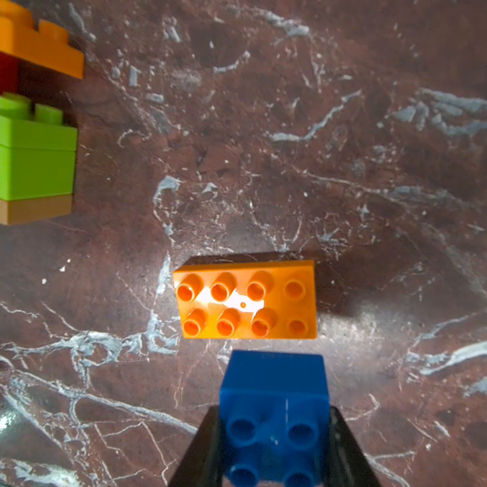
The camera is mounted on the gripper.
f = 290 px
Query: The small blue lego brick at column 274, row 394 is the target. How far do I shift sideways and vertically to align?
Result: right 0.001 meters and up 0.017 meters
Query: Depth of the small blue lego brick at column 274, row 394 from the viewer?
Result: 0.083 meters
